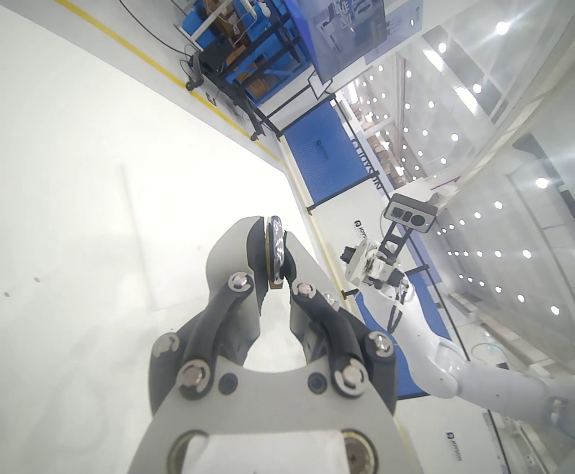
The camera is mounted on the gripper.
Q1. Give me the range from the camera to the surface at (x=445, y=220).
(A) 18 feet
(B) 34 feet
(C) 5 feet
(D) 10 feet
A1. (A)

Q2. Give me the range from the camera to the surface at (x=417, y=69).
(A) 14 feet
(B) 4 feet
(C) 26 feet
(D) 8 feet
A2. (A)

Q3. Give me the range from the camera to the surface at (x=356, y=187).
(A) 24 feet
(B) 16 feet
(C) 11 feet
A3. (C)

